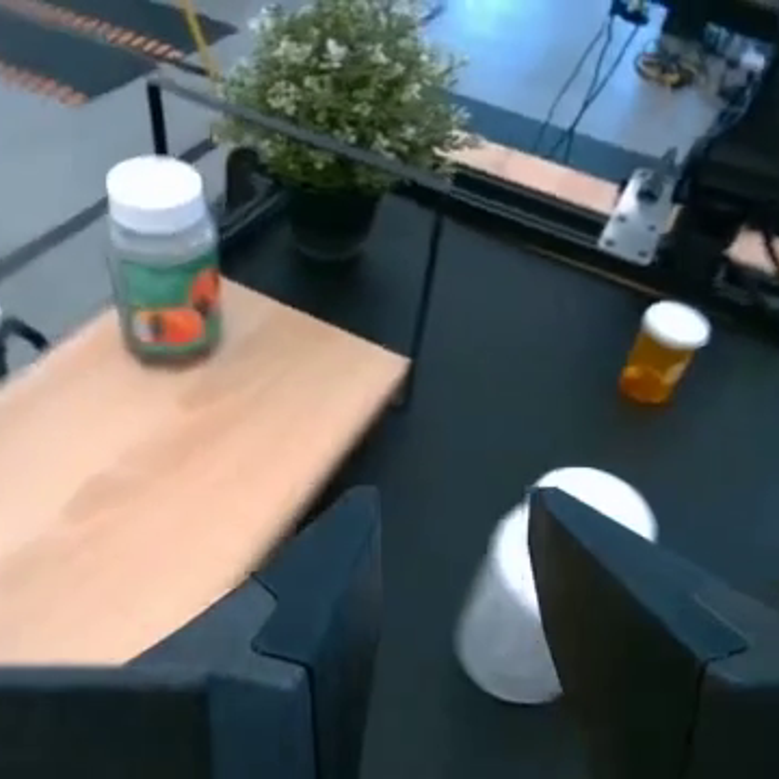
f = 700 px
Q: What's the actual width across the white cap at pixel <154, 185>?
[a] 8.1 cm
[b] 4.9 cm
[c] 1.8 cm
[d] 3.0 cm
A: b
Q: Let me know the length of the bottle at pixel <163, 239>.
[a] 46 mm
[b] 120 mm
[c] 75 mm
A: b
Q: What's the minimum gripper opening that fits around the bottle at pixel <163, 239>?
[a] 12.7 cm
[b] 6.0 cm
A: b
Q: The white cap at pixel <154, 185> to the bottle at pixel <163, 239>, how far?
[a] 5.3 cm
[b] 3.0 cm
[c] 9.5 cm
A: b
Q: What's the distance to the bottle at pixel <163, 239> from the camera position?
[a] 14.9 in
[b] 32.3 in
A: a
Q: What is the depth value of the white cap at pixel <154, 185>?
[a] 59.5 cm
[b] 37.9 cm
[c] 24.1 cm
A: b
